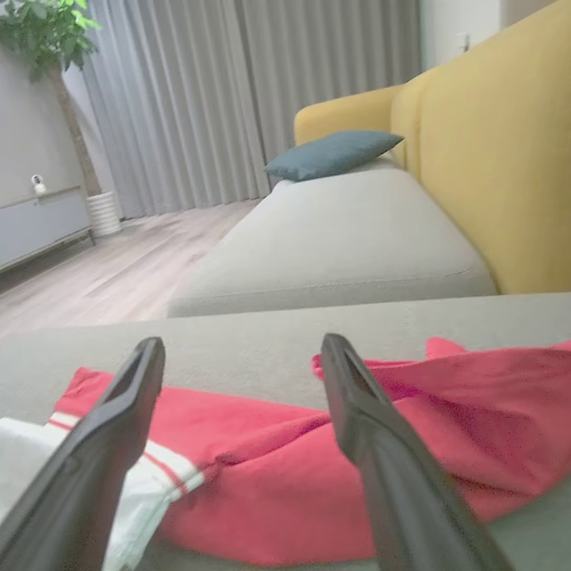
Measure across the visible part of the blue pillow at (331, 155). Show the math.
Actual span ≈ 51.4 cm
Opposite edges: (275, 176), (390, 134)
Span in the image = √((390 − 275)² + (176 − 134)²) = 122 px
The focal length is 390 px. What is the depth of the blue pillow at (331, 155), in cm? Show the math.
Distance = focal length × actual span / span in the image = 390 × 51.4 / 122 = 164.3 cm
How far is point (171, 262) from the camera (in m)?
2.277
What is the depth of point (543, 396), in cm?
18.1
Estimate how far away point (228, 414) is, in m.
0.259
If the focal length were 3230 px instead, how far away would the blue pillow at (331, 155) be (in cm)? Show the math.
Distance = focal length × actual span / span in the image = 3230 × 51.4 / 122 = 1360.8 cm
